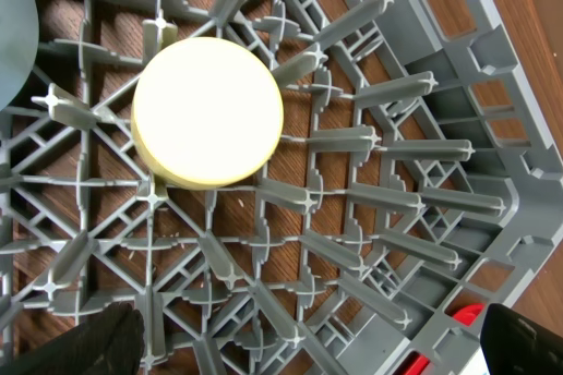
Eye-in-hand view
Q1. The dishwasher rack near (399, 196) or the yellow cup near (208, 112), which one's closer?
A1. The yellow cup

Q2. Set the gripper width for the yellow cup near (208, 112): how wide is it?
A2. 5.6 centimeters

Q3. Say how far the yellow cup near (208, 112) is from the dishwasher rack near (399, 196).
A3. 13.5 centimeters

